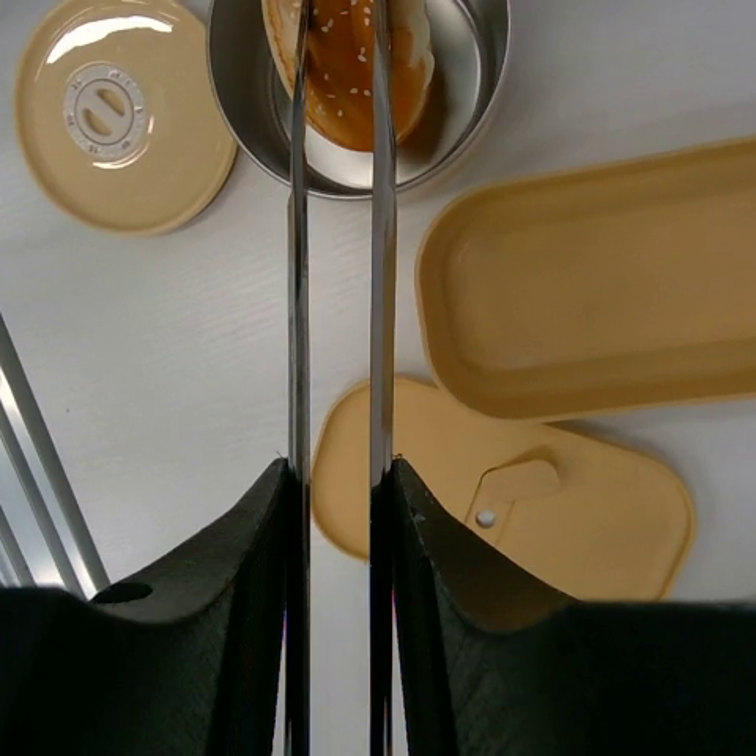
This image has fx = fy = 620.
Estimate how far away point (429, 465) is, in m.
0.312
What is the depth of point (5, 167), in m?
0.325
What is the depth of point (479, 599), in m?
0.072
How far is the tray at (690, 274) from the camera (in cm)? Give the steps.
Real size ≈ 10.2 cm
Edge pixels: (632, 160), (660, 403)
Apparent size = √((660 − 632)² + (403 − 160)²) = 245 px
Distance from the camera = focal length × real size / apparent size = 620 × 10.2 / 245 = 25.8 cm
